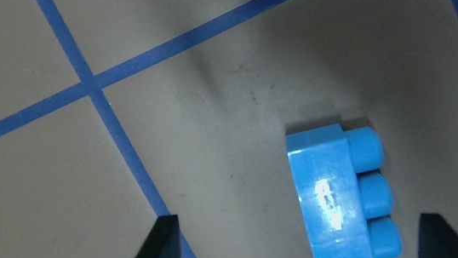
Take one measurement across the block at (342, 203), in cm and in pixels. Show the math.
Actual size ≈ 5.5 cm
Opposite edges: (302, 213), (390, 193)
Size in the image = √((390 - 302)² + (213 - 193)²) = 90 px
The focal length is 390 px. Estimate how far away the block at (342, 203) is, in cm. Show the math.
Depth = focal length · actual size / size in the image = 390 · 5.5 / 90 = 23.8 cm
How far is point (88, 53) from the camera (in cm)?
25.5
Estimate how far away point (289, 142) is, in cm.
24.9
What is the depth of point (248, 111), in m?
0.26
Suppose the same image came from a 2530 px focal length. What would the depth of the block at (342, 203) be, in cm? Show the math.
Depth = focal length · actual size / size in the image = 2530 · 5.5 / 90 = 154.6 cm
